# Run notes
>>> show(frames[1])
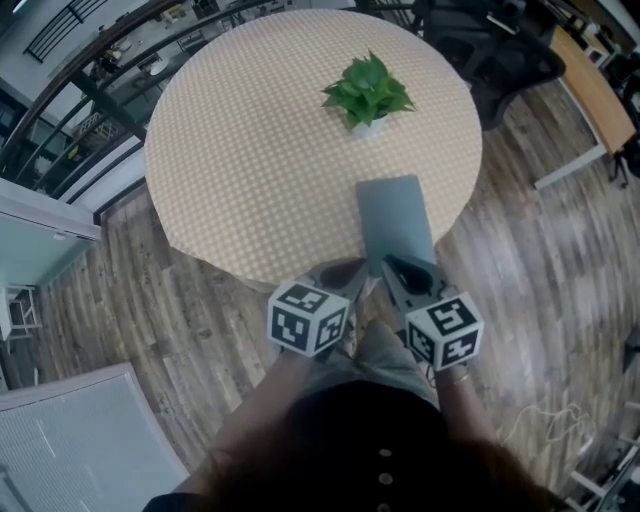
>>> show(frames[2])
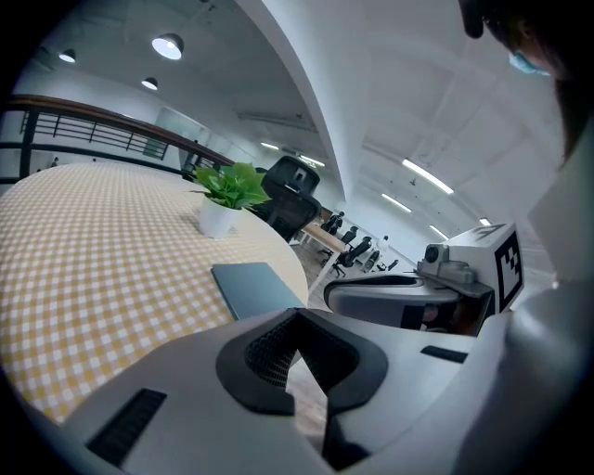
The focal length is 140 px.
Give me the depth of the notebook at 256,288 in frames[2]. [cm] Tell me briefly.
The camera is 25.5 centimetres from the notebook at 256,288 in frames[2].
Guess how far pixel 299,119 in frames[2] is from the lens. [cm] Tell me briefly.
Close to 336.0 centimetres.
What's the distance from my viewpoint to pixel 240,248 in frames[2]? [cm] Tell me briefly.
Roughly 38.4 centimetres.
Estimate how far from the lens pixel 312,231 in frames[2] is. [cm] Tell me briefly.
It's roughly 160.8 centimetres from the lens.
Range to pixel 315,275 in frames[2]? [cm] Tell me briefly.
I'd estimate 245.8 centimetres.
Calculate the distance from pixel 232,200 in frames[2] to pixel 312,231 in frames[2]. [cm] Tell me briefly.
Looks like 133.4 centimetres.
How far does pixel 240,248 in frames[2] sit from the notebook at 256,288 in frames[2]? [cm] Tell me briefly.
I get 16.7 centimetres.
